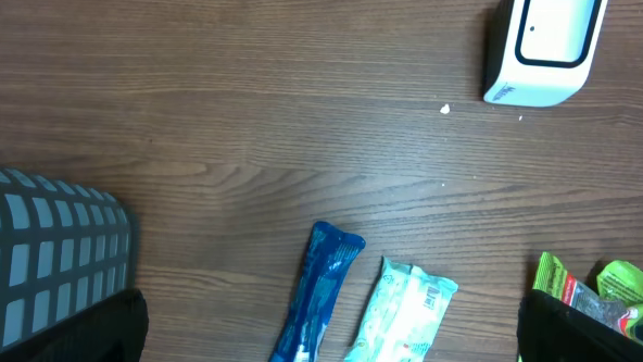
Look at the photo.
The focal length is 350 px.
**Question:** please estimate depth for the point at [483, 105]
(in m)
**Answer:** Somewhere near 0.413 m.

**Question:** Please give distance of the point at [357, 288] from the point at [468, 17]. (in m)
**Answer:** 0.348 m

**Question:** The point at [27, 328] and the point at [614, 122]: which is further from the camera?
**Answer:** The point at [614, 122] is more distant.

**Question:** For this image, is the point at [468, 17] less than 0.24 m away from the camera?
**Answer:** no

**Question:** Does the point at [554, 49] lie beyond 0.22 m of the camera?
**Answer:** yes

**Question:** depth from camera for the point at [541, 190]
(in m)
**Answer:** That's 0.403 m.

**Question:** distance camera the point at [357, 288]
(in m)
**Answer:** Estimated at 0.404 m.

